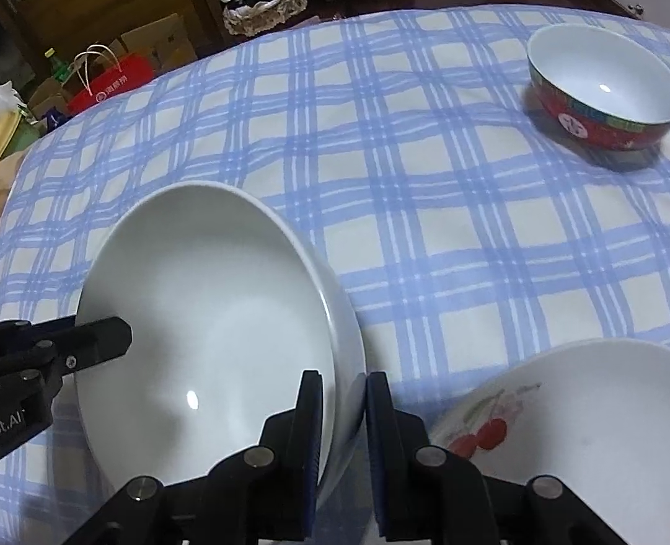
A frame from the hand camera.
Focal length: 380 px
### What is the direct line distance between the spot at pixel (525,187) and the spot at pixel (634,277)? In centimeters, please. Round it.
~8 centimeters

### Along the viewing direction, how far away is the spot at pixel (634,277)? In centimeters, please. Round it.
That's 15 centimeters.

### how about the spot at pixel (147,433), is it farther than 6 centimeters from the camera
yes

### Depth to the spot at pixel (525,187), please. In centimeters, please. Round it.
Approximately 19 centimeters.

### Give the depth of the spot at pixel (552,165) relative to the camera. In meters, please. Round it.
Around 0.19 meters.

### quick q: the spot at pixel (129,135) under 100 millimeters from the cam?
no

